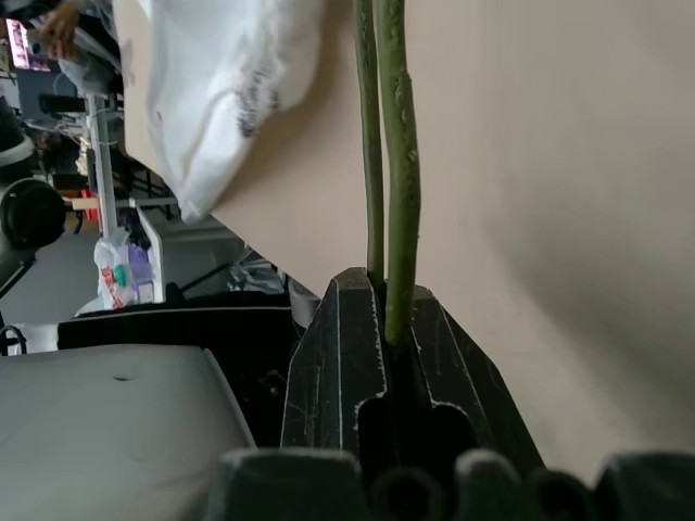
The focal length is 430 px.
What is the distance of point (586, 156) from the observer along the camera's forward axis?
103 millimetres

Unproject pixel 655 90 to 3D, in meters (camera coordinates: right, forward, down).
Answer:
(0.066, 0.091, -0.036)

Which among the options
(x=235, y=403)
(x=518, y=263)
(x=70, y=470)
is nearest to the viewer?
(x=518, y=263)

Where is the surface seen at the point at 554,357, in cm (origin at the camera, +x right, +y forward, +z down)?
(5.7, 11.6, 2.7)

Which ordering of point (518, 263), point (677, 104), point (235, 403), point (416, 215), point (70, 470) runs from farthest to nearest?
point (235, 403), point (70, 470), point (518, 263), point (677, 104), point (416, 215)

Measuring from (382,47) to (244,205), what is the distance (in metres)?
0.224

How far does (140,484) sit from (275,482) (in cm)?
21.1

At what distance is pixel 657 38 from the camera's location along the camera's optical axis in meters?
0.089

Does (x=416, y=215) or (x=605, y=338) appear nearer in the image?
(x=416, y=215)

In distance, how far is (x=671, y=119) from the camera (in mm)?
89

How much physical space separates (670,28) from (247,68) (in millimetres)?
167

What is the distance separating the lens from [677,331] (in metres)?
0.093

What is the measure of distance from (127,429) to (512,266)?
0.222 m

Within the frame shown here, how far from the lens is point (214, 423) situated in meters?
0.261

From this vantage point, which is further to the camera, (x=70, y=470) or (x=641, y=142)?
(x=70, y=470)

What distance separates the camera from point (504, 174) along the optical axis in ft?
0.396

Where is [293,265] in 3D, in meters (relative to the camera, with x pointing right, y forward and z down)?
(-0.026, 0.232, 0.003)

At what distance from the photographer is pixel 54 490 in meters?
0.199

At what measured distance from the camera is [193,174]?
293 millimetres

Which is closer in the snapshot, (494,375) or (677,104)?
(494,375)

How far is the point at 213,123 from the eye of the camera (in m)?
0.250

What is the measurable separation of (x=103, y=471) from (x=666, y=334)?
0.792 feet

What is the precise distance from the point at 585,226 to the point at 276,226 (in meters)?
0.168
